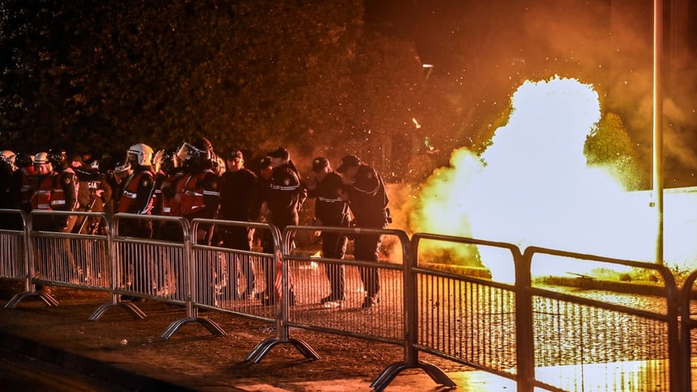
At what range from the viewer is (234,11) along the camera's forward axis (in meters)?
24.7

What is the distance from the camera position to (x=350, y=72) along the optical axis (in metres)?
29.2

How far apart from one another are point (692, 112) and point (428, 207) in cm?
1228

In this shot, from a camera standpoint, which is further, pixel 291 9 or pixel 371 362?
pixel 291 9

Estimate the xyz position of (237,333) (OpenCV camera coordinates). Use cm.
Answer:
(-118, 146, 1171)

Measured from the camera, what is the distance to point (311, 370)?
9411 mm

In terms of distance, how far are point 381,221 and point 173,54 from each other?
429 inches

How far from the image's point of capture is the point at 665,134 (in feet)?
106

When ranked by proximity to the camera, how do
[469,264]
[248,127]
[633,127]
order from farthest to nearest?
[633,127]
[248,127]
[469,264]

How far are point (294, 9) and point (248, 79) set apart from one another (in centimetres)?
212

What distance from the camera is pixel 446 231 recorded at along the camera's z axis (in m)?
23.0

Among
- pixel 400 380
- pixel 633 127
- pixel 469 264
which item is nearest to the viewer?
pixel 400 380

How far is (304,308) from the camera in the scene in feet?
31.3

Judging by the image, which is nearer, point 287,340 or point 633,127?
point 287,340

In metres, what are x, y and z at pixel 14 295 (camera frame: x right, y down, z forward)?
(-4.64, 1.38, 15.27)

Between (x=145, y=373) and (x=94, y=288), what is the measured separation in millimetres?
3746

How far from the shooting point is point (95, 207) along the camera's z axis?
68.4 feet

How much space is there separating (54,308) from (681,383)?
9773mm

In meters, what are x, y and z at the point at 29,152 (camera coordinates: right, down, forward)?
(-8.08, -1.10, 27.77)

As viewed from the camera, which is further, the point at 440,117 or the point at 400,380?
the point at 440,117

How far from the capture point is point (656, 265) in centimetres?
576

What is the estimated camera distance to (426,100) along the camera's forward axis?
107ft

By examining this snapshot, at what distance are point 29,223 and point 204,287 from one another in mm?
3947
